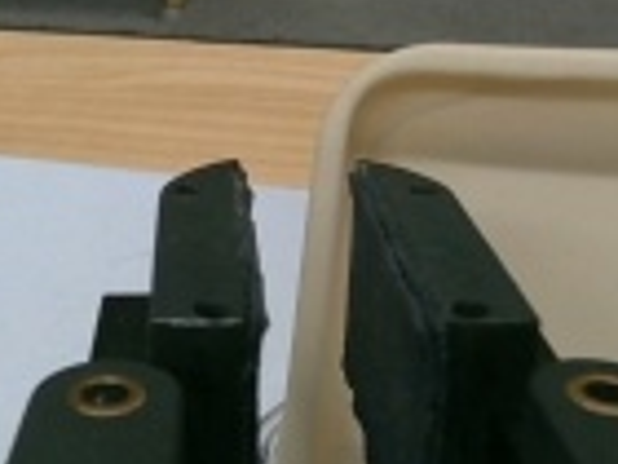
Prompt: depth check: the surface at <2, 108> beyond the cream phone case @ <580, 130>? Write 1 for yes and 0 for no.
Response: 1

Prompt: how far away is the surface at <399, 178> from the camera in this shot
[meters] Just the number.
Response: 0.10

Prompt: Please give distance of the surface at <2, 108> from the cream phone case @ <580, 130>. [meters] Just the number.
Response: 0.26

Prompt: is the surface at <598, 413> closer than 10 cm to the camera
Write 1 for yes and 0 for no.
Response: 1

